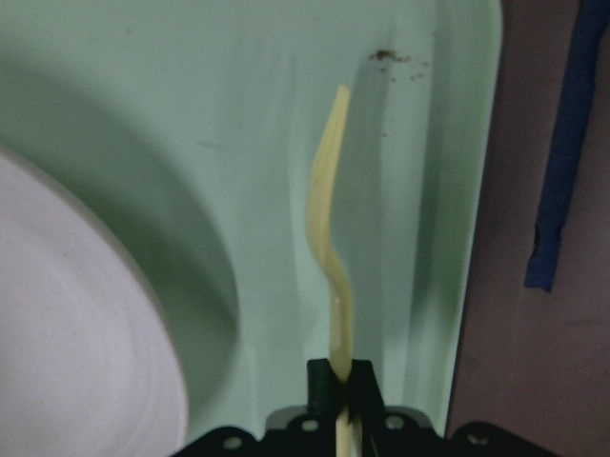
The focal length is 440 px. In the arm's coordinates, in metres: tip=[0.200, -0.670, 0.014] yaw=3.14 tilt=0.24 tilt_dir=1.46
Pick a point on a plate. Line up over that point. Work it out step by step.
Plate: pixel (91, 386)
Going straight down, the gripper lands at: (339, 389)
Error right in the picture ≈ -0.099 m
Error up in the picture ≈ -0.008 m
Picture right, in the arm's axes = (cos(yaw), sin(yaw)) = (cos(3.14), sin(3.14)) = (-1.000, 0.002)
Picture up, in the arm's axes = (-sin(yaw), cos(yaw)) = (-0.002, -1.000)
Move = error right * picture right + error up * picture up = -0.099 * (-1.000, 0.002) + (-0.008) * (-0.002, -1.000) = (0.099, 0.008) m
New position = tip + move = (0.200, -0.670) + (0.099, 0.008) = (0.299, -0.662) m
Distance to move = sqrt(0.099^2 + 0.008^2) = 0.099 m
Lined up before the move (within 0.02 m)? 0.099 >= 0.02, so no
